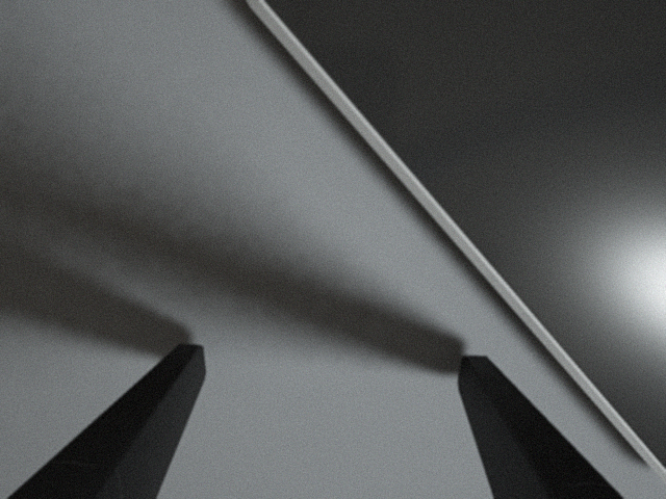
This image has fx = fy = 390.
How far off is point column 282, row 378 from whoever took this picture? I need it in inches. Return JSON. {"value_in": 3}
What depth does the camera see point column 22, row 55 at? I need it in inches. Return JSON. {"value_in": 3}
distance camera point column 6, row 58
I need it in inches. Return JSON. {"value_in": 3}
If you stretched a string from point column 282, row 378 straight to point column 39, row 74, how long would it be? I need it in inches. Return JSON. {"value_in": 3}
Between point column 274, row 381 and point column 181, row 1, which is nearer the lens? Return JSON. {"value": "point column 181, row 1"}
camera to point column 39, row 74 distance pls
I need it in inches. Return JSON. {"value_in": 3}
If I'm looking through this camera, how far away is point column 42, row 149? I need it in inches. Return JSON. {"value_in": 3}
